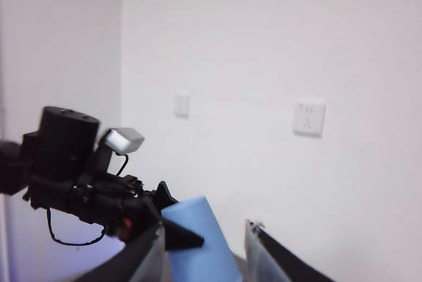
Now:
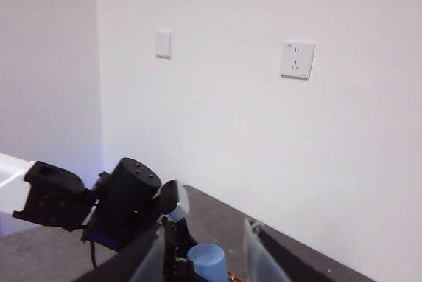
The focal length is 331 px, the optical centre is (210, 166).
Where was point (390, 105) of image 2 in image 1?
[403, 162]
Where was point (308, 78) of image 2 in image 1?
[319, 134]
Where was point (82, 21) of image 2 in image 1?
[108, 84]
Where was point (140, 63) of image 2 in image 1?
[159, 121]
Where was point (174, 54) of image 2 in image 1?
[192, 113]
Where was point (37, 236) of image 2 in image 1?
out of view
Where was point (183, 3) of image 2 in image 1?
[200, 68]
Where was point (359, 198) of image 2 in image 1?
[379, 254]
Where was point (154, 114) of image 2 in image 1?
[171, 168]
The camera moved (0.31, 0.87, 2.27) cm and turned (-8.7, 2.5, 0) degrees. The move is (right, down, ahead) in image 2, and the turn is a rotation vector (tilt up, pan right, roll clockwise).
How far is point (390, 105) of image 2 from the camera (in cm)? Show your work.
In image 1: (403, 162)
Lens distortion: small
Without the rotation = (403, 162) rotated by (8.7, -2.5, 0) degrees = (386, 112)
Shift in y = 112 − 105 = 7 px, too small to triangulate
Depth by eye ≈ 72.8 cm
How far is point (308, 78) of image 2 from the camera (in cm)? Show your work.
In image 1: (319, 134)
Lens distortion: small
Without the rotation = (319, 134) rotated by (8.7, -2.5, 0) degrees = (306, 83)
Shift in y = 83 − 78 = 5 px, too small to triangulate
Depth by eye ≈ 84.1 cm
